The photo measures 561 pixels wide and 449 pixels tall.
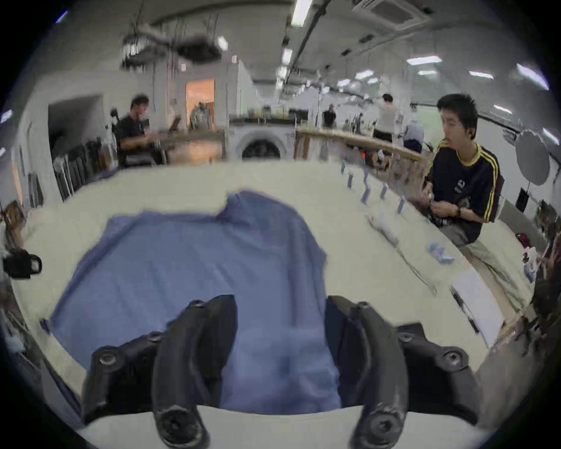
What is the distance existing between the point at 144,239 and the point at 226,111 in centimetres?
637.5

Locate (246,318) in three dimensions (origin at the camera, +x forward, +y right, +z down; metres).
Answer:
(0.233, -0.052, 0.146)

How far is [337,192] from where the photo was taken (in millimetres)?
630

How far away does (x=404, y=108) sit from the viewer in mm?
3951

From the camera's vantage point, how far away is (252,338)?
0.207 m

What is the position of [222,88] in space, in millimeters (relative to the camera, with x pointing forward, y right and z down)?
(4490, -2053, -4793)

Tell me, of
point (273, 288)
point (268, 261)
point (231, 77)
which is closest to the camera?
point (273, 288)

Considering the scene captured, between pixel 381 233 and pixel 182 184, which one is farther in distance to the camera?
pixel 182 184

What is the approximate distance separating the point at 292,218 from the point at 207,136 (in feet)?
4.882

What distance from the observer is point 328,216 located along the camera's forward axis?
0.479m

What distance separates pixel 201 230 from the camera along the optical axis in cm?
39.7

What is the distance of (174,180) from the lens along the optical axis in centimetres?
69.9

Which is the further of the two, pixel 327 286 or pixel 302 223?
pixel 302 223

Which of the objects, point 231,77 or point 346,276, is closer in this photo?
point 346,276

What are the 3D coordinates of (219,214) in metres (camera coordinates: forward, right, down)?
(0.428, -0.162, -0.027)

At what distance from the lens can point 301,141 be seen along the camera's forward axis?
1419 mm

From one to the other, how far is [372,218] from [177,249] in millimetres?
535

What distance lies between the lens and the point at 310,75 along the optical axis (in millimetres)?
5047

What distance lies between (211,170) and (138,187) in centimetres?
39.3

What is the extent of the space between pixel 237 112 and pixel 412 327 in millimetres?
6617

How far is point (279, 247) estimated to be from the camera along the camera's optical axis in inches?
14.36

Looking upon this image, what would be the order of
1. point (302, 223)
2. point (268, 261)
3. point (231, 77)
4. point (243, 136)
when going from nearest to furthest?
point (268, 261), point (302, 223), point (243, 136), point (231, 77)

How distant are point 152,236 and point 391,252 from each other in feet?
1.996
